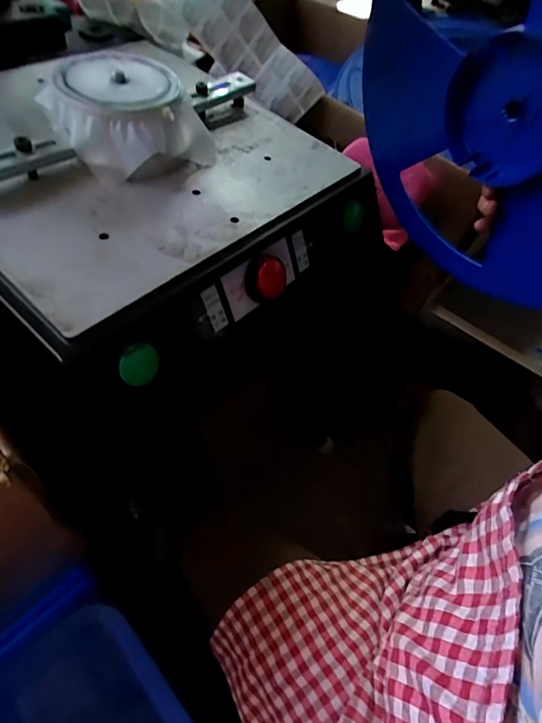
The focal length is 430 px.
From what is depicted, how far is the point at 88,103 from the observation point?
1.163 feet

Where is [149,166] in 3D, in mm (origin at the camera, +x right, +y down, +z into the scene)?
(-115, -184, 403)

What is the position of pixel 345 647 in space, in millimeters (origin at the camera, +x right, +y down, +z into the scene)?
(71, 271, 405)

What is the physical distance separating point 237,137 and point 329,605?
501 millimetres

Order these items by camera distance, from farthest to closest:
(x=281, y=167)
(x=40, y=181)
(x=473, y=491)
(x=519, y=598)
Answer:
(x=473, y=491)
(x=281, y=167)
(x=40, y=181)
(x=519, y=598)

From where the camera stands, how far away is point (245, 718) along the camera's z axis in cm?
42.2

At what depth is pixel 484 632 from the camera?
22.2 centimetres

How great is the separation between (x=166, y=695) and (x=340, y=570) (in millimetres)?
215

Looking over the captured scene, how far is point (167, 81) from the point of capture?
39.5 centimetres

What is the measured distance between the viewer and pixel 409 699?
23.4 centimetres

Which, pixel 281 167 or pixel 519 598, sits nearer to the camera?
pixel 519 598

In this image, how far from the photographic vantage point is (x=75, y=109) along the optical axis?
35.9 cm

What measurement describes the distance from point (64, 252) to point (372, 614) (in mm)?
446

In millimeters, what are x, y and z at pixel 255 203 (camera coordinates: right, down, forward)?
(-14, -148, 401)

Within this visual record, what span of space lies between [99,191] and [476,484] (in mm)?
549

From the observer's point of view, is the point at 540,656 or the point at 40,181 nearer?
the point at 540,656

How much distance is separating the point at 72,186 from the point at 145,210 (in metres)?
0.069

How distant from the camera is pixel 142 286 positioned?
32.3 cm

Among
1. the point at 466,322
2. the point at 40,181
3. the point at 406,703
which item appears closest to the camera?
the point at 406,703

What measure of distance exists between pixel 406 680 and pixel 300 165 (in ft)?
1.459

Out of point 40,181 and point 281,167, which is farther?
point 281,167

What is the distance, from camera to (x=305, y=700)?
38.5 cm

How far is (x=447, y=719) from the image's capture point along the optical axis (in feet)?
0.662
